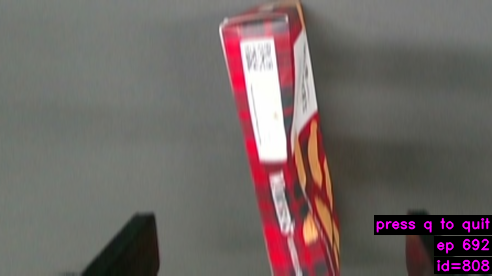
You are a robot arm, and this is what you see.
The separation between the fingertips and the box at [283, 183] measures four inches.
